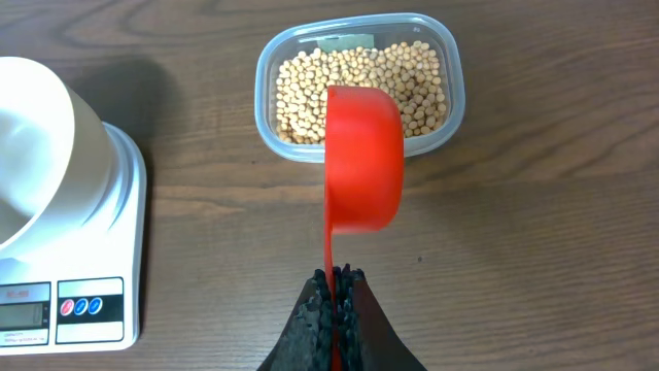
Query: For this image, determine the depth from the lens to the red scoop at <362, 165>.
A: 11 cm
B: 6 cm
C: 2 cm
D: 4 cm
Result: A
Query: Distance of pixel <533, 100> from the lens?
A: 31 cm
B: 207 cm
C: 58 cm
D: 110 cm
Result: A
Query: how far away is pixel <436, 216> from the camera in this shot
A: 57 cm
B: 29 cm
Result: B
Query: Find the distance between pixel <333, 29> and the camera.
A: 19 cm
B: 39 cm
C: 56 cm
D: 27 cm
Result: D
